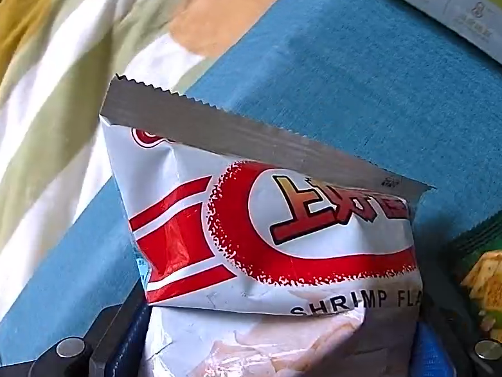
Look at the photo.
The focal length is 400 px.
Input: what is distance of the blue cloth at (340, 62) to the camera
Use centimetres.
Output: 18.5cm.
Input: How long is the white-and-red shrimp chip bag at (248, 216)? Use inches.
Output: Around 2.8in, longest side.
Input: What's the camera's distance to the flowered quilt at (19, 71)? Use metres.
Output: Close to 0.386m.
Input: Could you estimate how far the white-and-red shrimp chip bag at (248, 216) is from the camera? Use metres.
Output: Looks like 0.084m.
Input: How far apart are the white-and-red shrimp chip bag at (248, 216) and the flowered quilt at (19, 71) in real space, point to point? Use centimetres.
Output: Just about 44.7cm.
